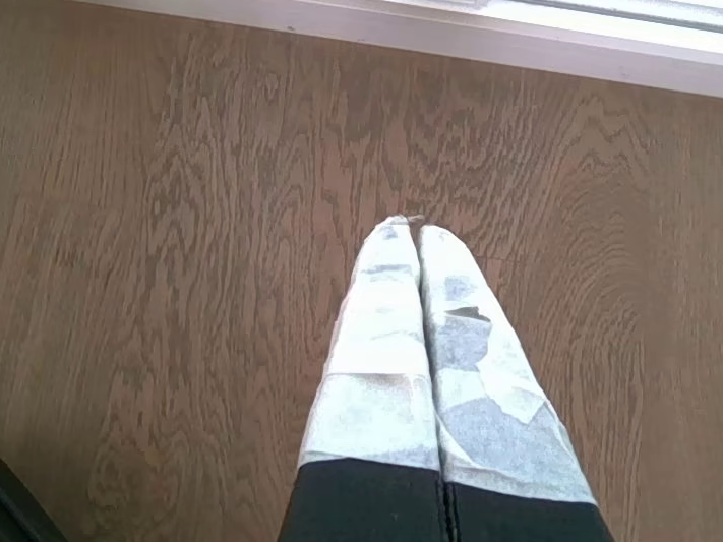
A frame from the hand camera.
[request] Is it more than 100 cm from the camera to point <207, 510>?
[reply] no
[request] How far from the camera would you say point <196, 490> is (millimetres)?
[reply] I'd say 595 mm.
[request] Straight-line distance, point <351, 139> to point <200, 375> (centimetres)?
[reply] About 27.8 cm apart.
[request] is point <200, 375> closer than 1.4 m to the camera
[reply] yes
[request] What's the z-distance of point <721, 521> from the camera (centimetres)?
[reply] Roughly 61.7 cm.
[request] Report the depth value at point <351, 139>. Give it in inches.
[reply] Roughly 26.4 in from the viewpoint.
